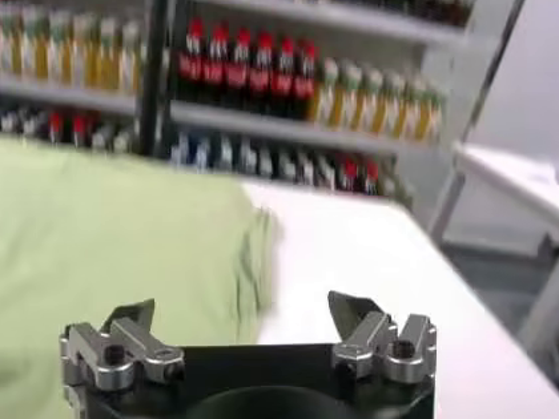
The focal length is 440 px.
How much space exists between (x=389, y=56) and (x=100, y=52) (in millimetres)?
984

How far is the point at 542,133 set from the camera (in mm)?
2338

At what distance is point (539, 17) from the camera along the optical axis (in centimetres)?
194.7

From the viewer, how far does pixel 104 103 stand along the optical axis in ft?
4.376

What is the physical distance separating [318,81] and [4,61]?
99.5cm

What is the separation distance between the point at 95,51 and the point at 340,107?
799mm

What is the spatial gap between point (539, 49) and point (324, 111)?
1194mm

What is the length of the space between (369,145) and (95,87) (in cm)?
91.8

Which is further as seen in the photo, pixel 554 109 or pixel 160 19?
pixel 554 109

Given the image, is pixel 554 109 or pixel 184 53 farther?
pixel 554 109

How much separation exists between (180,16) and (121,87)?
0.293m

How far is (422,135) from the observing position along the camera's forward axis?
61.85 inches

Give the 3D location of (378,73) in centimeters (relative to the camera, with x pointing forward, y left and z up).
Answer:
(146.0, -31.5, 43.7)

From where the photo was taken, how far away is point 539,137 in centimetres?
234.4

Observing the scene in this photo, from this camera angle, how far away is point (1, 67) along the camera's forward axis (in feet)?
4.261

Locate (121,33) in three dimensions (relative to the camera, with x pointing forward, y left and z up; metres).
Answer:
(1.347, 0.499, 0.554)

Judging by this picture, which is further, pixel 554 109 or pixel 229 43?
pixel 554 109

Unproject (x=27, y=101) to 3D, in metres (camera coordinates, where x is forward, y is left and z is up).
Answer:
(1.330, 0.806, 0.345)

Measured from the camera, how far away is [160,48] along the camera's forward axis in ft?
4.077

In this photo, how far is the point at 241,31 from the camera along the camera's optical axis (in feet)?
4.805

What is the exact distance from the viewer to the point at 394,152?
1.561 meters
